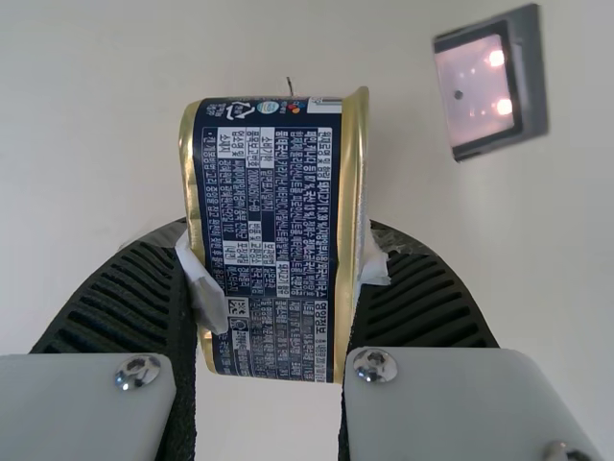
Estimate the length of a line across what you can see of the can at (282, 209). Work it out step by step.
Physical size ≈ 7.9 cm
Edge pixels: (270, 97), (302, 380)
Apparent size = √((302 - 270)² + (380 - 97)²) = 285 px
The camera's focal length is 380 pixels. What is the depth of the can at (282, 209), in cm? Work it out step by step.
Depth = focal length · physical size / apparent size = 380 · 7.9 / 285 = 10.5 cm
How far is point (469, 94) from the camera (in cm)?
18.1
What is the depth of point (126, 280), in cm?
9.1
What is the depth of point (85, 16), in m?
0.155
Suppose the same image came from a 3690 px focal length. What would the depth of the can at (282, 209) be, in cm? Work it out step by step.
Depth = focal length · physical size / apparent size = 3690 · 7.9 / 285 = 102.3 cm
